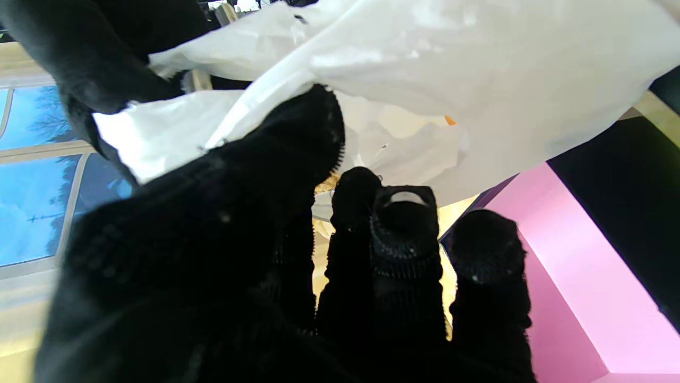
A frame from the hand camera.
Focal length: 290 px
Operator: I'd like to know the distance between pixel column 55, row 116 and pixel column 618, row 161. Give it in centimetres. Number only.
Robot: 98.6
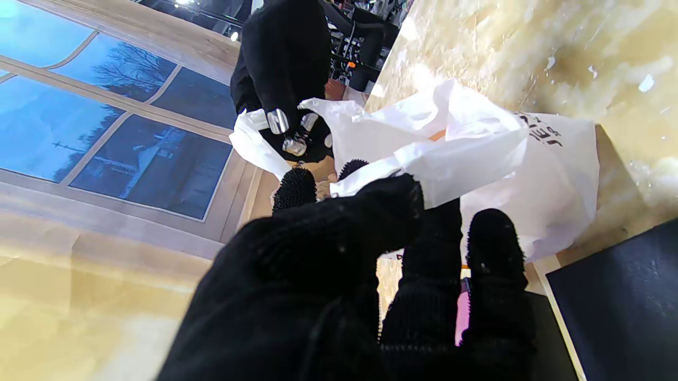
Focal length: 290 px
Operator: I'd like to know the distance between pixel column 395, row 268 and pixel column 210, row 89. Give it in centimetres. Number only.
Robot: 75.6
